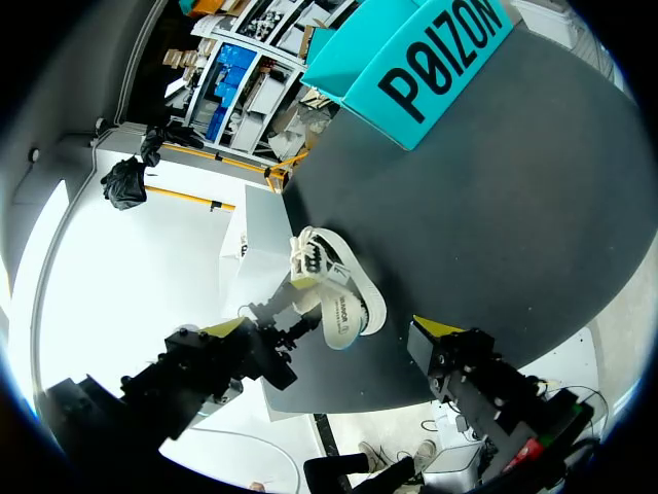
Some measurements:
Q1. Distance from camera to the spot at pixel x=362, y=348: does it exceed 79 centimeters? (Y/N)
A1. N.

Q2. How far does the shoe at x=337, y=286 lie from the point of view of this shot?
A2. Around 0.318 meters.

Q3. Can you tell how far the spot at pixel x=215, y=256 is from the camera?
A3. Around 1.612 meters.

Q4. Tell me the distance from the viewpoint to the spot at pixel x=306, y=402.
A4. Around 0.428 meters.

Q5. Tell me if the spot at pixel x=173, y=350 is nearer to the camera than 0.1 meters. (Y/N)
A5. Y.

